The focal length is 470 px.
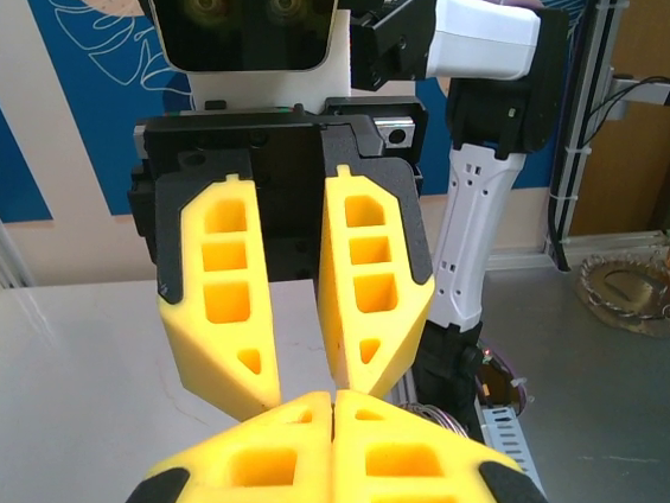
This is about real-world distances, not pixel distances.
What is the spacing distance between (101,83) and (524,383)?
2.468 ft

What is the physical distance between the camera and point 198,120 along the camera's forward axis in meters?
0.144

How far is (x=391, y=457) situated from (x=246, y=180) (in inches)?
3.34

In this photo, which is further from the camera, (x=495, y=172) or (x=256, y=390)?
(x=495, y=172)

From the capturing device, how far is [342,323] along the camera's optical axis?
0.370ft

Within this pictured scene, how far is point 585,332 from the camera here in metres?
0.687

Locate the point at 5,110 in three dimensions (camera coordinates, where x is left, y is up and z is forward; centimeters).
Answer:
(52.6, 22.4, 72.4)

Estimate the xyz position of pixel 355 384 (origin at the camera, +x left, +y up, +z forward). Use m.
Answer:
(-0.005, -0.030, 0.106)

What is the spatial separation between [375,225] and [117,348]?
28.28 inches

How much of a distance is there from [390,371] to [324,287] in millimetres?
40

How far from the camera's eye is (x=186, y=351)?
10.9 centimetres

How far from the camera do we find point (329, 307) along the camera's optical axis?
0.448 ft

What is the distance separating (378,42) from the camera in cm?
23.3

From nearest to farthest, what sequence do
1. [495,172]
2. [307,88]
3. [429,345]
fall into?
[307,88] → [495,172] → [429,345]

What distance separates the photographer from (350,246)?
0.125 meters

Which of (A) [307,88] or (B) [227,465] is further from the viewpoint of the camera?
(A) [307,88]

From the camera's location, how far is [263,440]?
0.072 metres

